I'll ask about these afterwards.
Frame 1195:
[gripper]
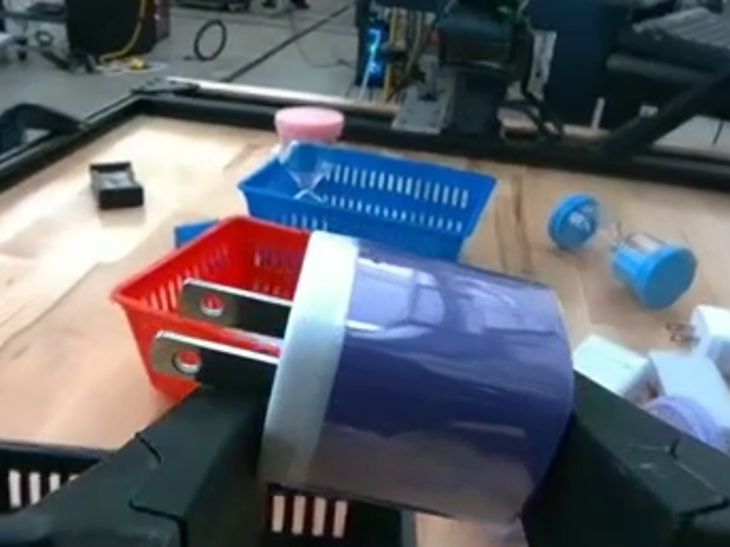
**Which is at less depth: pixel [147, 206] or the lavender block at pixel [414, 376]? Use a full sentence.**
Looking at pixel [147, 206] and the lavender block at pixel [414, 376], the camera sits closer to the lavender block at pixel [414, 376].

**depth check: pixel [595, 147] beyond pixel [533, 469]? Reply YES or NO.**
YES

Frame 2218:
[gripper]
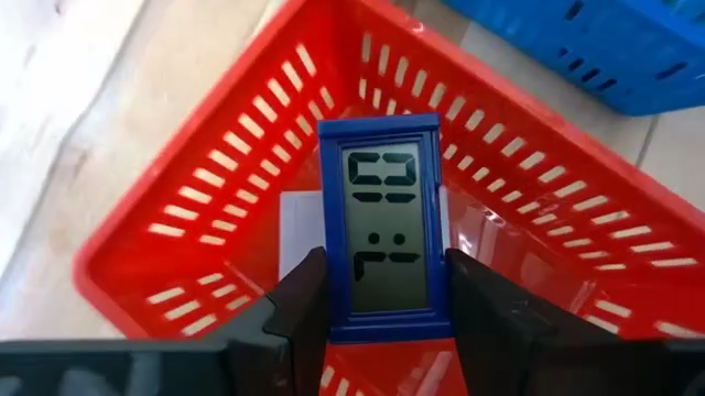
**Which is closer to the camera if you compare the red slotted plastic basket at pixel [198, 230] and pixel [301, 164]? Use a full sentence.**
Between the red slotted plastic basket at pixel [198, 230] and pixel [301, 164], the one more in the foreground is the red slotted plastic basket at pixel [198, 230].

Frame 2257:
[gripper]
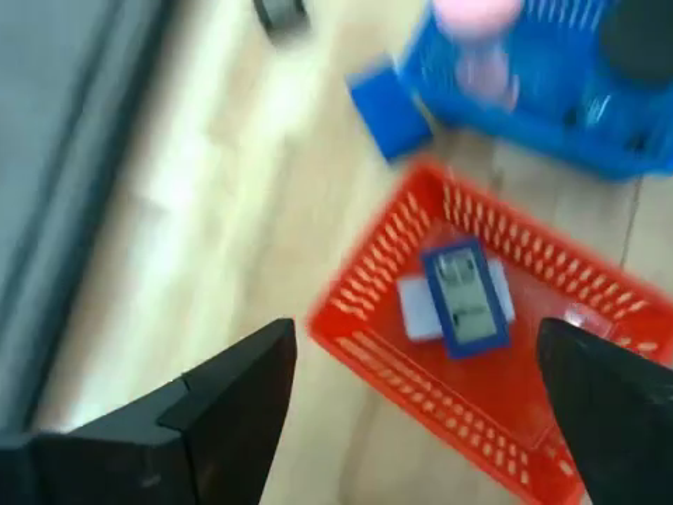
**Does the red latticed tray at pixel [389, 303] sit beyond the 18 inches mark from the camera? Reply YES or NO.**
NO

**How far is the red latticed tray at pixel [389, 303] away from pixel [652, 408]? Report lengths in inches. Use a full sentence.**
From the red latticed tray at pixel [389, 303] to pixel [652, 408] it is 8.6 inches.

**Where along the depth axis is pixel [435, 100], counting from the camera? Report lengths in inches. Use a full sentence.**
The z-distance from the camera to pixel [435, 100] is 9.9 inches.

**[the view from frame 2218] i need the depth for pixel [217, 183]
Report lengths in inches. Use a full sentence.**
The depth at pixel [217, 183] is 4.6 inches.

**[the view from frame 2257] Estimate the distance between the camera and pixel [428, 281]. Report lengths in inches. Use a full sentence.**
The depth at pixel [428, 281] is 10.1 inches.

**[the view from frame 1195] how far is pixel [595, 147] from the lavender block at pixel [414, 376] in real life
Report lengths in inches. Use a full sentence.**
Measured point to point, the lavender block at pixel [414, 376] and pixel [595, 147] are 26.5 inches apart.

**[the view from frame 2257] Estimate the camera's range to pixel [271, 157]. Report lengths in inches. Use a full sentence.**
The depth of pixel [271, 157] is 13.1 inches.

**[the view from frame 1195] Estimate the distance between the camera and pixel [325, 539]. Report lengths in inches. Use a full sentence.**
Looking through the camera, pixel [325, 539] is about 9.3 inches away.

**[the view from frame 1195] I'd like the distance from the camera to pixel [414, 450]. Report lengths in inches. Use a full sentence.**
Measured from the camera, pixel [414, 450] is 3.2 inches away.

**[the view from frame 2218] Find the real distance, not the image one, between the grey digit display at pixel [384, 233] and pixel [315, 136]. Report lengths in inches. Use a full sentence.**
Pixel [315, 136] lies at a distance from the grey digit display at pixel [384, 233] of about 2.5 inches.

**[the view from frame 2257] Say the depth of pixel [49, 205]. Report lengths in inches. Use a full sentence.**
In camera coordinates, pixel [49, 205] has a depth of 15.5 inches.

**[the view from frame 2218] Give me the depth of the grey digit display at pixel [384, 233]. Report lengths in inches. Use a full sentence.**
The depth at the grey digit display at pixel [384, 233] is 3.9 inches.

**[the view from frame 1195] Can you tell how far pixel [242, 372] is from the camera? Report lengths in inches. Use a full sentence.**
Pixel [242, 372] has a depth from the camera of 3.6 inches.

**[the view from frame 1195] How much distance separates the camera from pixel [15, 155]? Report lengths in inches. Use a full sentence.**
Pixel [15, 155] lies at roughly 21.9 inches from the camera.

